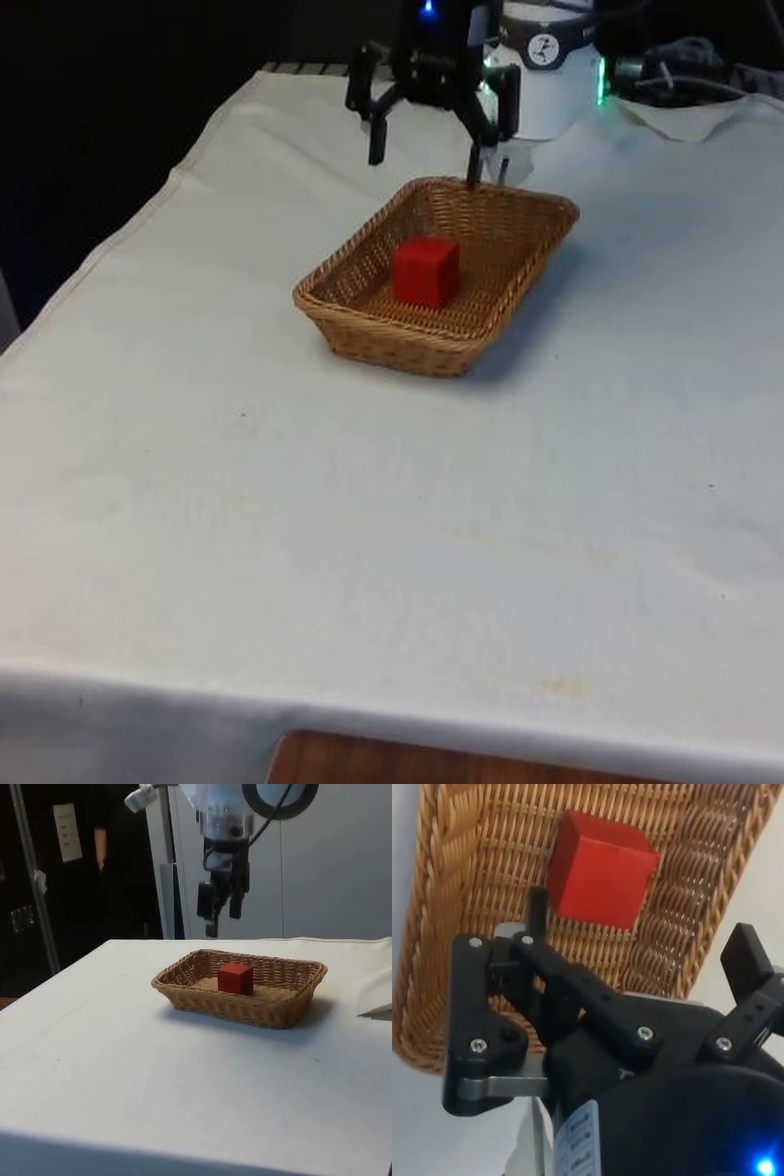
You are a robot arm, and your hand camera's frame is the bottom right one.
### So how far away from us is the spot at (x=587, y=831) in this picture?
A: 208.6 cm
B: 31.8 cm
C: 59.6 cm
D: 111.5 cm
B

### Depth to the basket at (x=428, y=932), please.
A: 158.3 cm
B: 72.4 cm
C: 33.1 cm
C

### Give me the range from the camera to the spot at (x=770, y=788).
A: 140.0 cm
B: 66.3 cm
C: 31.4 cm
D: 14.9 cm
C

### Depth of the cube at (x=603, y=868) from the viewer?
A: 15.2 cm
B: 32.1 cm
C: 7.1 cm
D: 68.2 cm
B

### I want to know how far the spot at (x=714, y=836) is from the camera.
A: 34.5 cm
B: 17.1 cm
A

### Along the viewing direction, how far away is the spot at (x=665, y=789)?
A: 35.2 cm
B: 24.0 cm
A

